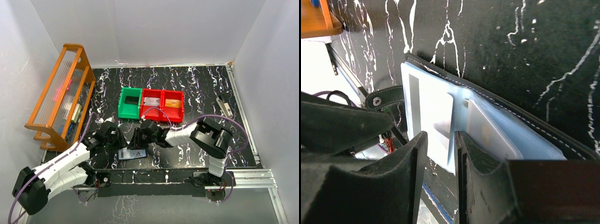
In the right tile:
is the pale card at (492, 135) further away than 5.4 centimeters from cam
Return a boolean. true
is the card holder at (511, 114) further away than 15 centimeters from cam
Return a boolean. false
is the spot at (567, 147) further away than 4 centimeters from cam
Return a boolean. true
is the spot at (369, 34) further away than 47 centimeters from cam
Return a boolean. false
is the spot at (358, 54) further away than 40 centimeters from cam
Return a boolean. false
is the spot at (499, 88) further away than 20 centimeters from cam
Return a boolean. false
